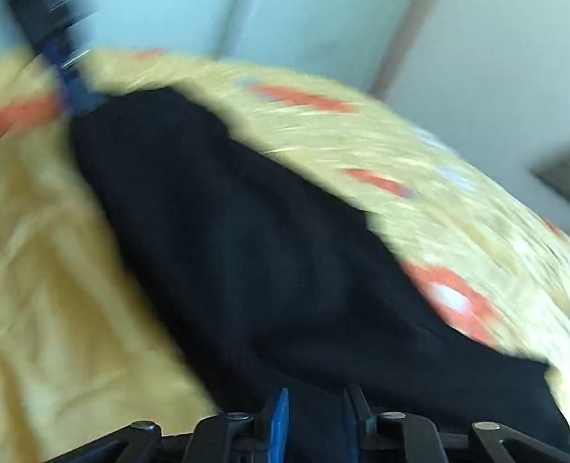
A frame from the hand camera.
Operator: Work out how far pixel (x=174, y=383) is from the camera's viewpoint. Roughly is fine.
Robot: Roughly 0.19m.
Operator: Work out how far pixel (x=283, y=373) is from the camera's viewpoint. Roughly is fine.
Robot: Roughly 0.21m.
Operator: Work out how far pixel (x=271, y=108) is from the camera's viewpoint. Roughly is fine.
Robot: Roughly 0.59m.
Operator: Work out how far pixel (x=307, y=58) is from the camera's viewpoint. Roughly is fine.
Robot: Roughly 1.39m.
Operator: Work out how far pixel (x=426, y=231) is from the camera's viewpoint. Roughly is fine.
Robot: Roughly 0.44m.
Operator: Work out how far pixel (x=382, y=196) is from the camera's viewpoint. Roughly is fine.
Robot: Roughly 0.48m.
